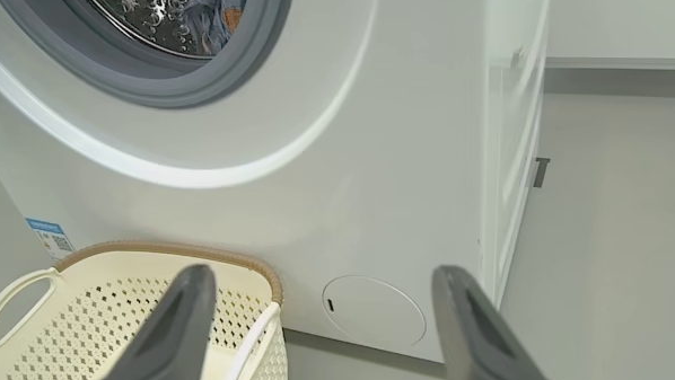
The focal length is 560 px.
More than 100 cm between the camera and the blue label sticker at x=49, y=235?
nope
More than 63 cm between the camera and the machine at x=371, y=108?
nope
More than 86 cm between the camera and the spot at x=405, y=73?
nope
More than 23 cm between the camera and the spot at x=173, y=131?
yep
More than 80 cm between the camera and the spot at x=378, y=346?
nope
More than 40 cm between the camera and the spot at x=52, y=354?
yep
